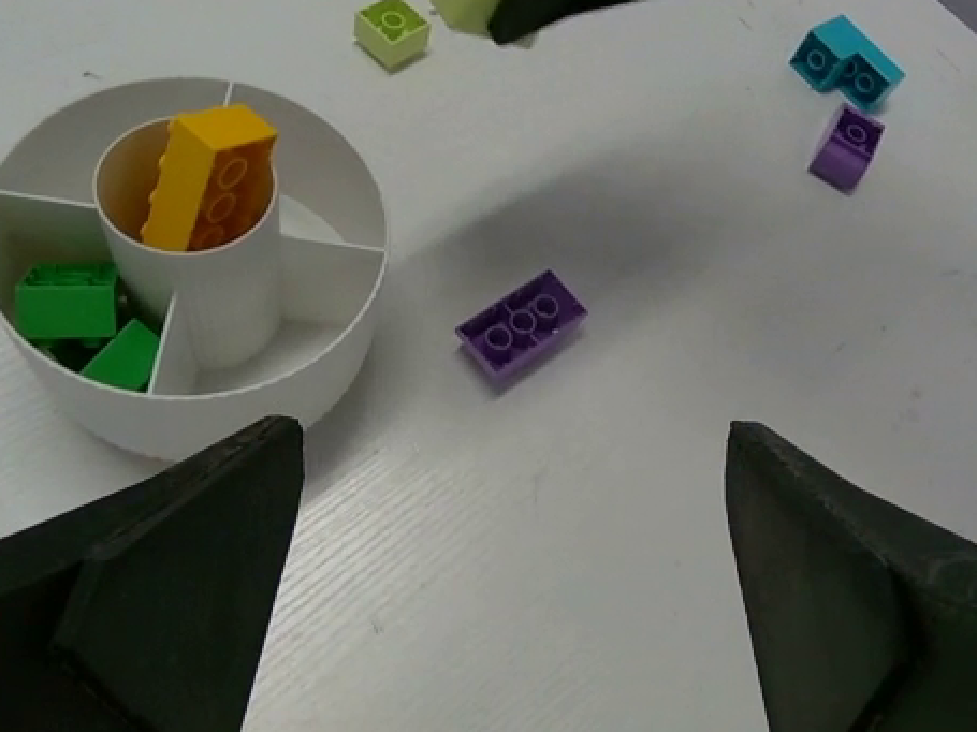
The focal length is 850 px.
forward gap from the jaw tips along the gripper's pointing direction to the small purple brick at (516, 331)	0.187 m.
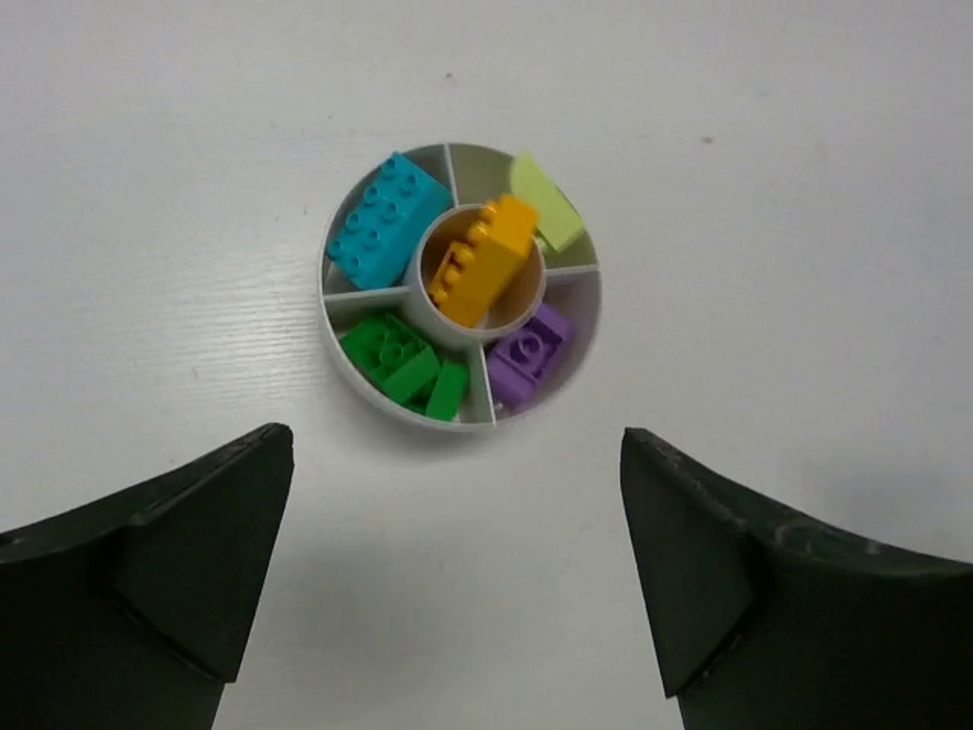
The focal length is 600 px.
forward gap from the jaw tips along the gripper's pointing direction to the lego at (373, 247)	0.139 m.
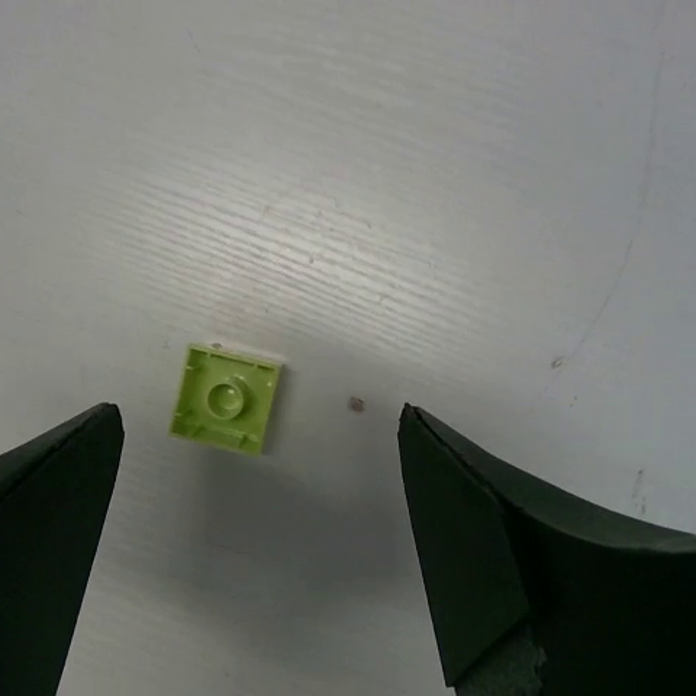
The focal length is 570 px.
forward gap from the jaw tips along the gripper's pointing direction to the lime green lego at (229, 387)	0.035 m.
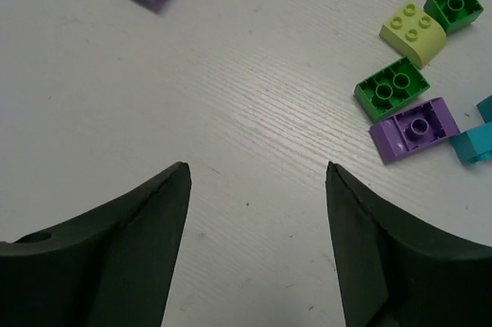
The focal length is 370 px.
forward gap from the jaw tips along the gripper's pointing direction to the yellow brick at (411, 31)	0.171 m.
